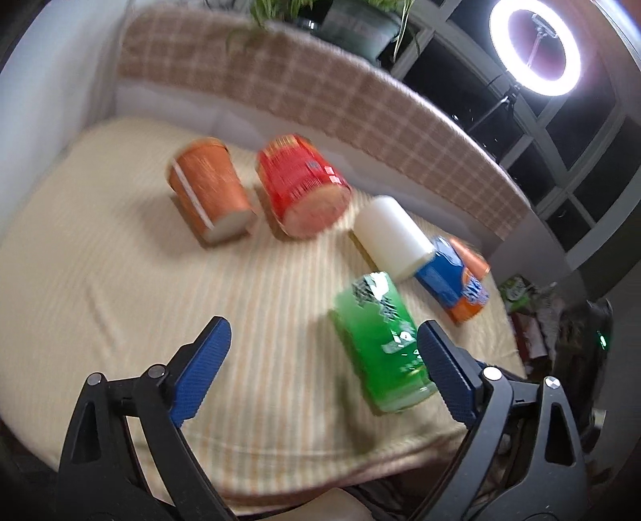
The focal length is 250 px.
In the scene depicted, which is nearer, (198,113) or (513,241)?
(198,113)

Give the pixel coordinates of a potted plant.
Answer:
(360, 24)

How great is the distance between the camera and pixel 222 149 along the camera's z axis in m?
0.217

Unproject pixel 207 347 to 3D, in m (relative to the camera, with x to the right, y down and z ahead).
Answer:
(-0.046, 0.038, 0.087)

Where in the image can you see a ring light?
[535, 46]

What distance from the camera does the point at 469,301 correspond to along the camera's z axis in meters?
0.301

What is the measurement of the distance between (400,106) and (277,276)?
0.318 metres

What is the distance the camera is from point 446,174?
1.378 feet

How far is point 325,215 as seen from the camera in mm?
270

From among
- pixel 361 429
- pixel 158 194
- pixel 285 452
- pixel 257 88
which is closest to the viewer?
pixel 285 452

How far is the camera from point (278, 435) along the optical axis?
0.487 feet

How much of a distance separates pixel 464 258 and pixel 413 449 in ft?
0.985

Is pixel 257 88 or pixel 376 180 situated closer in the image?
pixel 257 88

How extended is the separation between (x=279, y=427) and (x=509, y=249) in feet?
2.558

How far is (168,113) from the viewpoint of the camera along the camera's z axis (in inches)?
12.17

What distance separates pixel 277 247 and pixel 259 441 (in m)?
0.192

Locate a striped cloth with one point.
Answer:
[100,280]

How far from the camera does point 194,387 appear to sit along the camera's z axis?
7.2cm

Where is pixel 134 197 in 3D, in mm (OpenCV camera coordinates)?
(-204, -62, 208)

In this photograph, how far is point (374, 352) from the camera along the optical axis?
0.632 ft
